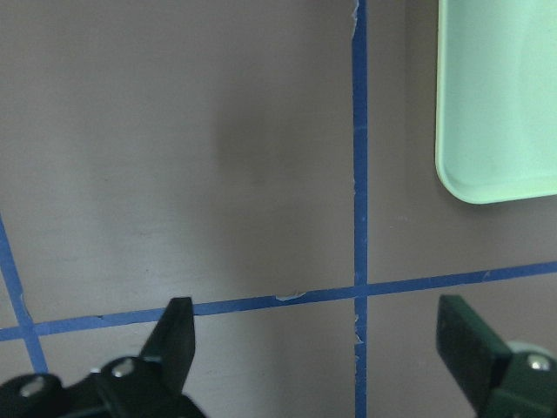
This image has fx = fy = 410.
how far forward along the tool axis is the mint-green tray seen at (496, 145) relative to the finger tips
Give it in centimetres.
about 13.9 cm
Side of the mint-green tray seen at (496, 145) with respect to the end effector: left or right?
right
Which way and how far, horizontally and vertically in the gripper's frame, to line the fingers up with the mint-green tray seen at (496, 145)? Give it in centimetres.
right 13.1 cm, up 5.5 cm
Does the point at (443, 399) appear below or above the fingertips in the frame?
below
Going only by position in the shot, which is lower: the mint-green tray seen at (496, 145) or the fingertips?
the fingertips
